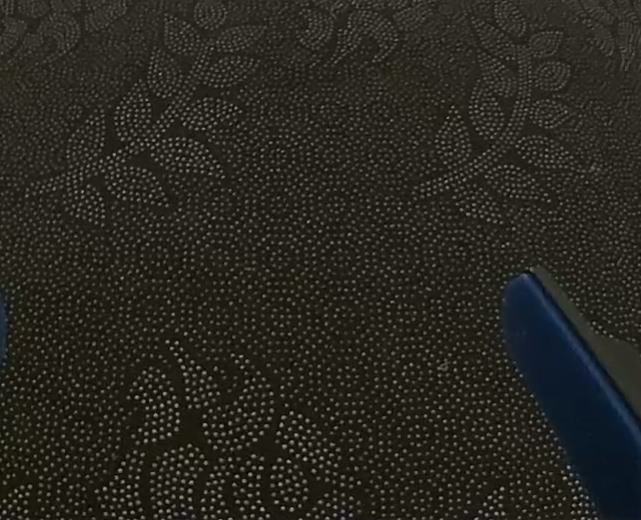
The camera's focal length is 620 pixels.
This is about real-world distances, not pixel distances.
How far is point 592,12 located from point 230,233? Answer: 248 millimeters.
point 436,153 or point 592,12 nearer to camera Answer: Point 436,153.
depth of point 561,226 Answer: 253 millimeters.
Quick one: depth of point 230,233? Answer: 241 millimeters.
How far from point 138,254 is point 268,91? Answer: 98 millimeters.
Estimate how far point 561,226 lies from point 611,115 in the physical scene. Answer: 77 millimeters.
